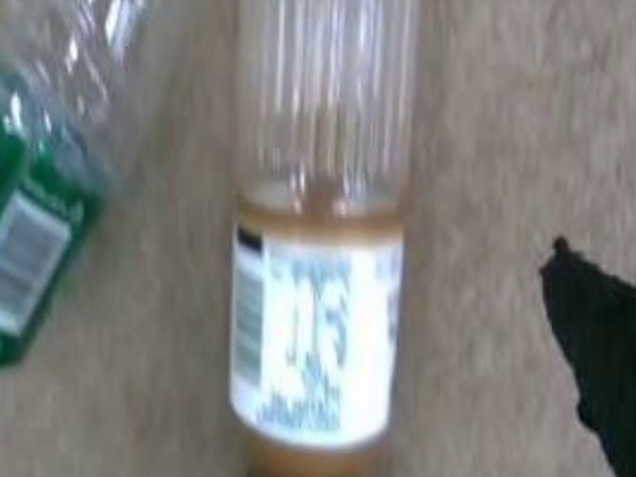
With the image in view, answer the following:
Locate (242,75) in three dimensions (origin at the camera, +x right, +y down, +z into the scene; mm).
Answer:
(-24, -38, 242)

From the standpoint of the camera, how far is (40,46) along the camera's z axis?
221 millimetres

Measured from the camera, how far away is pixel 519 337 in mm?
287

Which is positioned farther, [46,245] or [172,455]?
[172,455]

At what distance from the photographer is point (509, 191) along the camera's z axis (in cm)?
27.9

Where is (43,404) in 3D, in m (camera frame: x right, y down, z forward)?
(-0.106, 0.048, 0.283)

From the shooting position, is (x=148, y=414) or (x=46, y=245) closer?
(x=46, y=245)

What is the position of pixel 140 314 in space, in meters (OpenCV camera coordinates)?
(-0.066, 0.021, 0.279)

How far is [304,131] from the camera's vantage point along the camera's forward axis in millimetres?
233

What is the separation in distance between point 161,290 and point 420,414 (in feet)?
0.329

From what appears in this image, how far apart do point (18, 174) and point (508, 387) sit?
179 millimetres

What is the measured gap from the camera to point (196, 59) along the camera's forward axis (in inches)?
10.52

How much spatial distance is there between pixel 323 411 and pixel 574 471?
11.3 cm

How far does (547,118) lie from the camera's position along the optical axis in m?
0.276

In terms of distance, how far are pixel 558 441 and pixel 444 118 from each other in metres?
0.097

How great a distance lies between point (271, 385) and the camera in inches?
9.06

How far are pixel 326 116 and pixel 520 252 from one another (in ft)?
0.285

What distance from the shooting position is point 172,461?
28.9 cm

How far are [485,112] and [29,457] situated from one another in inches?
7.61

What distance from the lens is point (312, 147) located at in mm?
232

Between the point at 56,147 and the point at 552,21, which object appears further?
the point at 552,21
